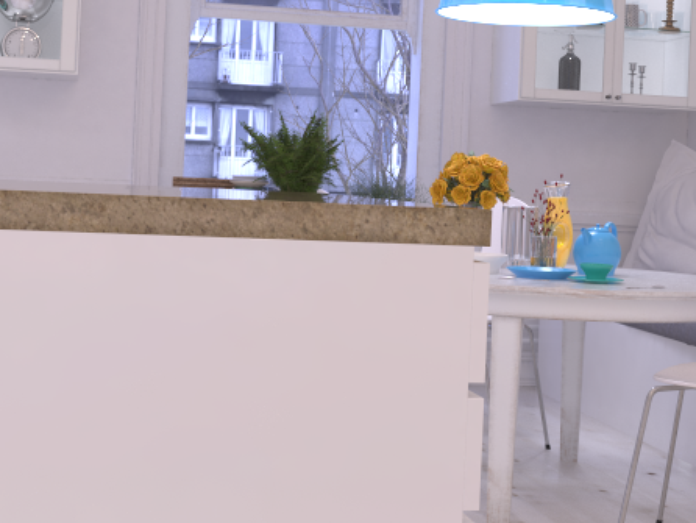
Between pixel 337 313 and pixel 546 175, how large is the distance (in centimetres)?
463

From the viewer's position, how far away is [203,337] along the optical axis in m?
1.63

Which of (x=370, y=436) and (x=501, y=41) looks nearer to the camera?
(x=370, y=436)

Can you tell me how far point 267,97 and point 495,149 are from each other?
3411mm

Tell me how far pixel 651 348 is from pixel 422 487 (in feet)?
10.8

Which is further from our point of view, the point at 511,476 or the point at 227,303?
the point at 511,476

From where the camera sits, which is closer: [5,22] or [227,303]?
[227,303]

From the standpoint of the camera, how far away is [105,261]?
1599 mm

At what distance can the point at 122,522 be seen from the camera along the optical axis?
1.62 meters

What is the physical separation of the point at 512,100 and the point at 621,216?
85 cm

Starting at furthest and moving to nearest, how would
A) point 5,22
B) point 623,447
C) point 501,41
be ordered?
point 501,41 > point 5,22 > point 623,447

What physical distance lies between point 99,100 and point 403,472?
14.2 feet

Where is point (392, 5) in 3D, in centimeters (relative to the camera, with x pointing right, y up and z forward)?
(20, 114, 613)

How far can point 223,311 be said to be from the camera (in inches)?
64.2

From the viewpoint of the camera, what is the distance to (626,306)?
3436 millimetres

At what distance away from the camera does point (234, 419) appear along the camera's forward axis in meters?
1.64

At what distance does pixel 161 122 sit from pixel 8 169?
662mm

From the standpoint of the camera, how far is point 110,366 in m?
1.61

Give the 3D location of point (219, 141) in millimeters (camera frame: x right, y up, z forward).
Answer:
(-859, 803, 9206)

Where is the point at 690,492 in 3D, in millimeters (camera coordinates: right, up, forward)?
(1006, -675, 4110)

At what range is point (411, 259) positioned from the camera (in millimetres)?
1670

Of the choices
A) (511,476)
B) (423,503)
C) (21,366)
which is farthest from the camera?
(511,476)

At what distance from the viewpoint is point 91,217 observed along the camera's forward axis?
1.59 m
